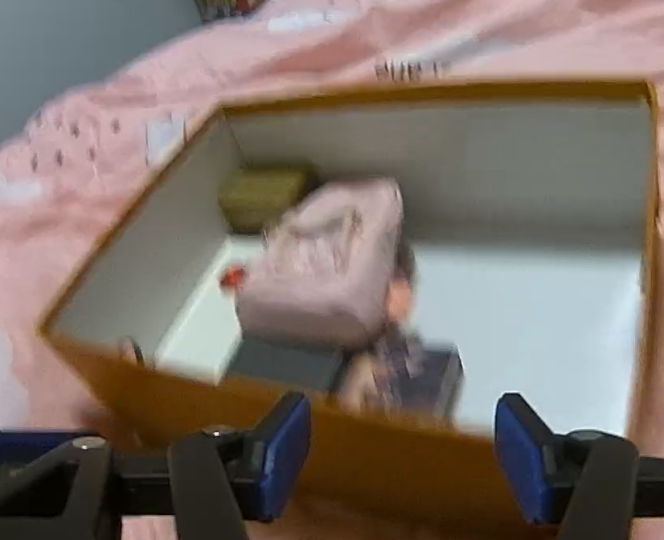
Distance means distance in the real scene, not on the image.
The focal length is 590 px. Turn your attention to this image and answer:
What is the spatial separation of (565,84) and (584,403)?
0.174 m

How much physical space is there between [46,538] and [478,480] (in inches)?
6.99

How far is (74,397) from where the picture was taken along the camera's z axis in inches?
13.60

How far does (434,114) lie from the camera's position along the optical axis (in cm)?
35.9

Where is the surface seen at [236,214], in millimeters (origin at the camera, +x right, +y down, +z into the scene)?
(-70, -40, 435)

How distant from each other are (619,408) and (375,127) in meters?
0.229

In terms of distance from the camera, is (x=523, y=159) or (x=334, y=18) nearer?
(x=523, y=159)

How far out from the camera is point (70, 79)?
1.661m

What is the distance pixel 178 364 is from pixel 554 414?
0.756ft

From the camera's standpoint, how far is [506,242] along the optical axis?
38.7 cm

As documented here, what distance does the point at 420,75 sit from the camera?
23.71 inches

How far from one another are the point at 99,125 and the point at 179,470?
62.6 centimetres

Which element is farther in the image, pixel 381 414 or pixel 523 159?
pixel 523 159

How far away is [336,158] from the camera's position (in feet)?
1.373

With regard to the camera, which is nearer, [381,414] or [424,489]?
[381,414]

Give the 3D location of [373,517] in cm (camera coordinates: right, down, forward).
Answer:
(1.9, 12.4, 28.6)

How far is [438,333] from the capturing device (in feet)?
1.170

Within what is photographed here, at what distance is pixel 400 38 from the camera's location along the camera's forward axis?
62.9 cm

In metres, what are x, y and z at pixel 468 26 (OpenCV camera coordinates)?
(0.140, -0.259, 0.592)

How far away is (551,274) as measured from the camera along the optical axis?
1.166ft

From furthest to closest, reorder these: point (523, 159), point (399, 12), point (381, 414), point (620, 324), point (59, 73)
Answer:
point (59, 73), point (399, 12), point (523, 159), point (620, 324), point (381, 414)

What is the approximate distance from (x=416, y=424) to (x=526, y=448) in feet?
0.295

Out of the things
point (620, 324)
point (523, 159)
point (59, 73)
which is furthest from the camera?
point (59, 73)
